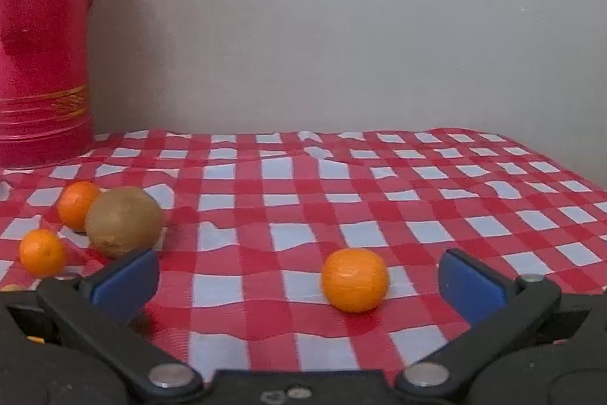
Taking x to grow rightward, would the offset dx = x_object - x_centre for the kiwi be positive or negative? Negative.
Drag the kiwi horizontally toward the nearest side edge of the frame. Which of its sides is at the back, right or left? Right.
